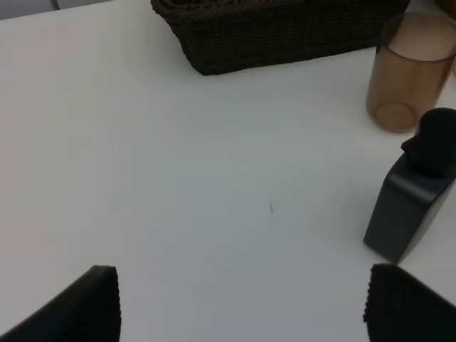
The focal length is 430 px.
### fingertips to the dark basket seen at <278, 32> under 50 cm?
Yes

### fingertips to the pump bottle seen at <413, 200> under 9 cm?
No

